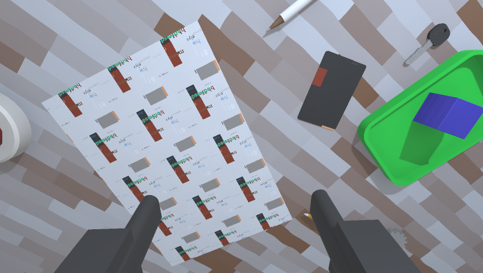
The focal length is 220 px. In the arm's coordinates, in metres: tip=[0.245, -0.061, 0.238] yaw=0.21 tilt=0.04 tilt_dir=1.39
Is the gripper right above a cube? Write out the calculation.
Cube: pixel (449, 114)
Where the gripper would land: (234, 131)
Offset right in the image ~ 0.237 m
Offset up in the image ~ 0.025 m
Image right, in the arm's axes = (cos(yaw), sin(yaw)) = (cos(0.21), sin(0.21)) = (0.978, 0.208)
Image up, in the arm's axes = (-sin(yaw), cos(yaw)) = (-0.208, 0.978)
Move = offset right * image right + offset up * image up = 0.237 * (0.978, 0.208) + 0.025 * (-0.208, 0.978) = (0.227, 0.074) m
Goal = tip + move = (0.245, -0.061) + (0.227, 0.074) = (0.472, 0.013) m
Distance to move = sqrt(0.227**2 + 0.074**2) = 0.239 m
Lined up (within 0.02 m)? 0.239 >= 0.02, so no
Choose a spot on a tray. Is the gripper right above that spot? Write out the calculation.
Tray: pixel (417, 140)
Where the gripper would land: (234, 131)
Offset right in the image ~ 0.243 m
Offset up in the image ~ -0.021 m
Image right, in the arm's axes = (cos(yaw), sin(yaw)) = (cos(0.21), sin(0.21)) = (0.978, 0.208)
Image up, in the arm's axes = (-sin(yaw), cos(yaw)) = (-0.208, 0.978)
Move = offset right * image right + offset up * image up = 0.243 * (0.978, 0.208) + (-0.021) * (-0.208, 0.978) = (0.242, 0.030) m
Goal = tip + move = (0.245, -0.061) + (0.242, 0.030) = (0.487, -0.031) m
Distance to move = sqrt(0.242**2 + 0.030**2) = 0.244 m
Lined up (within 0.02 m)? 0.244 >= 0.02, so no
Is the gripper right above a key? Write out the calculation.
Key: pixel (433, 40)
Where the gripper would land: (234, 131)
Offset right in the image ~ 0.229 m
Offset up in the image ~ 0.102 m
Image right, in the arm's axes = (cos(yaw), sin(yaw)) = (cos(0.21), sin(0.21)) = (0.978, 0.208)
Image up, in the arm's axes = (-sin(yaw), cos(yaw)) = (-0.208, 0.978)
Move = offset right * image right + offset up * image up = 0.229 * (0.978, 0.208) + 0.102 * (-0.208, 0.978) = (0.203, 0.147) m
Goal = tip + move = (0.245, -0.061) + (0.203, 0.147) = (0.448, 0.086) m
Distance to move = sqrt(0.203**2 + 0.147**2) = 0.251 m
Lined up (within 0.02 m)? 0.251 >= 0.02, so no
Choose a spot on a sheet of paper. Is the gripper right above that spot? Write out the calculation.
Sheet of paper: pixel (174, 145)
Where the gripper would land: (234, 131)
Offset right in the image ~ -0.078 m
Offset up in the image ~ -0.016 m
Image right, in the arm's axes = (cos(yaw), sin(yaw)) = (cos(0.21), sin(0.21)) = (0.978, 0.208)
Image up, in the arm's axes = (-sin(yaw), cos(yaw)) = (-0.208, 0.978)
Move = offset right * image right + offset up * image up = -0.078 * (0.978, 0.208) + (-0.016) * (-0.208, 0.978) = (-0.073, -0.032) m
Goal = tip + move = (0.245, -0.061) + (-0.073, -0.032) = (0.172, -0.093) m
Distance to move = sqrt((-0.073)**2 + (-0.032)**2) = 0.080 m
Lined up (within 0.02 m)? 0.080 >= 0.02, so no
